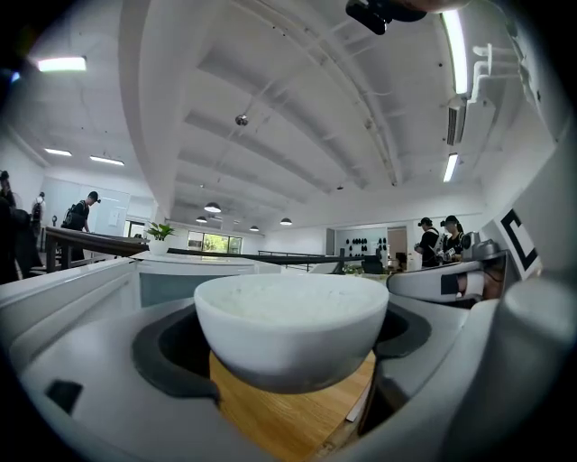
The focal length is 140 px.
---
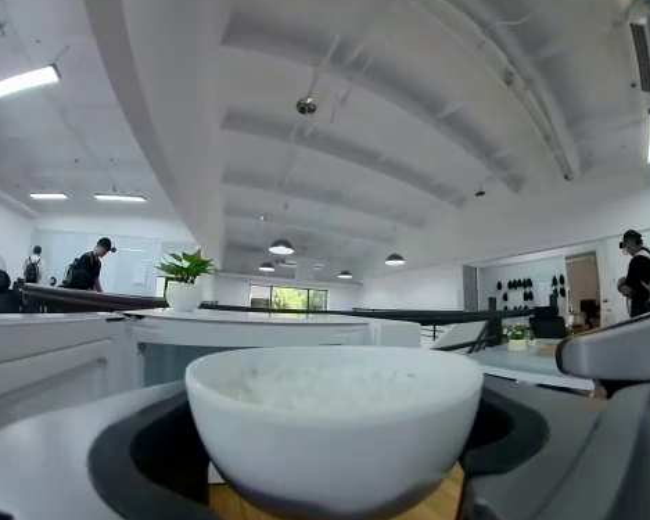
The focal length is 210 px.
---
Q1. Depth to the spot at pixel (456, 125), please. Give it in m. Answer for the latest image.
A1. Looks like 2.55 metres.

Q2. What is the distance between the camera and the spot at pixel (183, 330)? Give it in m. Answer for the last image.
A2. About 0.22 metres.

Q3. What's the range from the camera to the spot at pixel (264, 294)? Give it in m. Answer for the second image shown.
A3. Depth: 5.43 metres.

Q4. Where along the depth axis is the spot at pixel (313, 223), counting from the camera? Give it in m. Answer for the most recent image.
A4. I'd estimate 5.52 metres.

